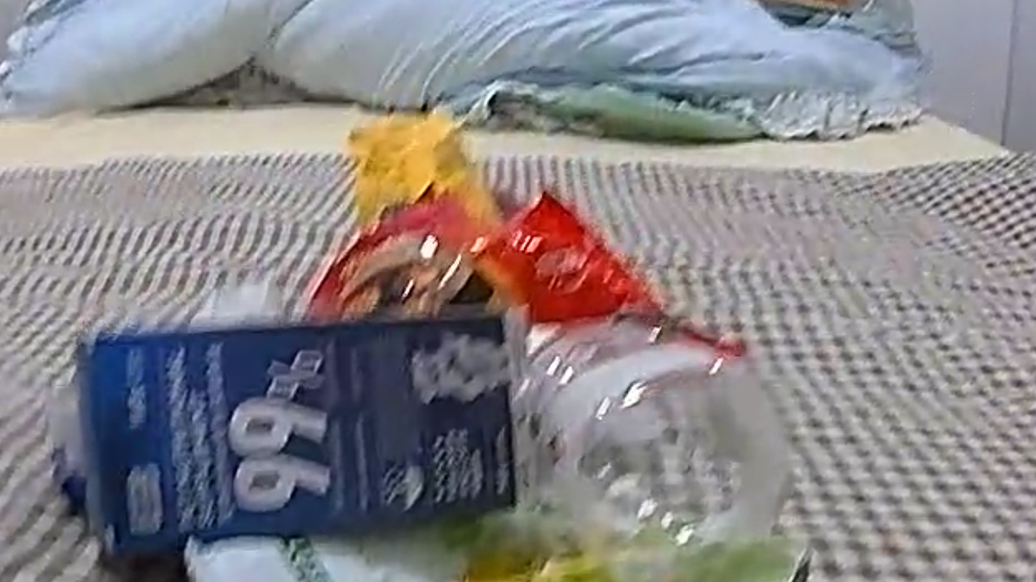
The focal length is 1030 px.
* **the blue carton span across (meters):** 0.06
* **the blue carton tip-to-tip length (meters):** 0.13
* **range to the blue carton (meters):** 0.28
